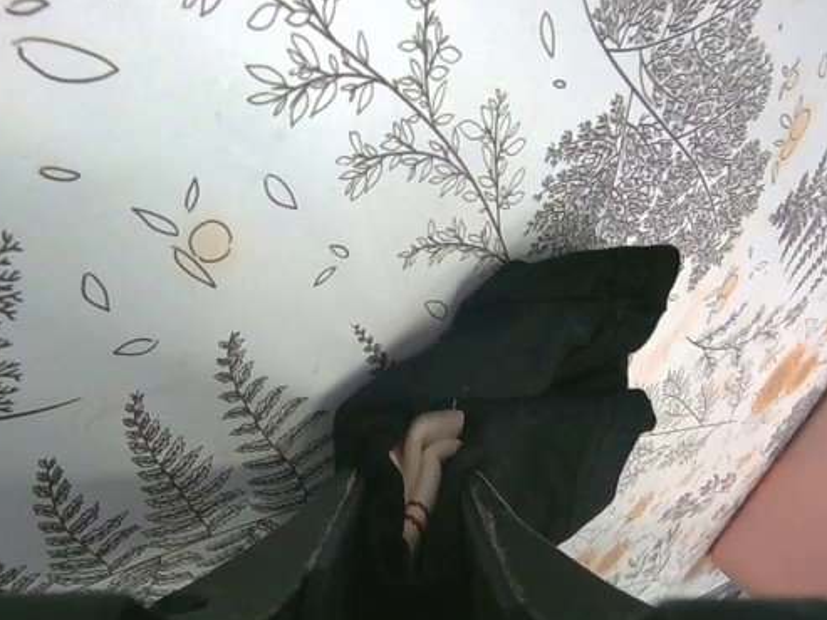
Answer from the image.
Prompt: Relative to my fingertips, how far to the side is the black fabric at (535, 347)?
[A] left: 2.9 cm
[B] right: 2.9 cm
Response: [B] right: 2.9 cm

Prompt: how far till the fingertips are even with the black fabric
[A] 2.5 cm
[B] 12.8 cm
[C] 7.4 cm
[D] 4.3 cm
Response: [A] 2.5 cm

